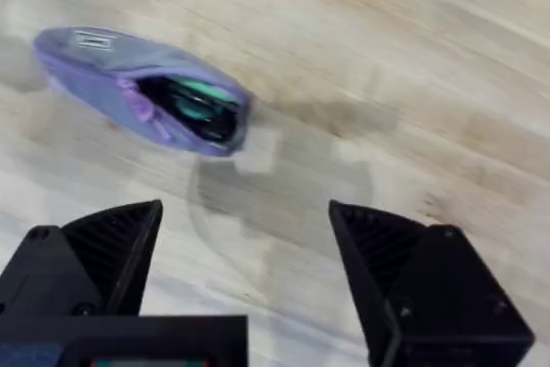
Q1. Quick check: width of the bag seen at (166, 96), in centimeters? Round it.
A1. 9 cm

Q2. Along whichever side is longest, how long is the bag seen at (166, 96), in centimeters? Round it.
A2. 23 cm

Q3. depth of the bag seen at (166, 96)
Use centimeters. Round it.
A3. 38 cm

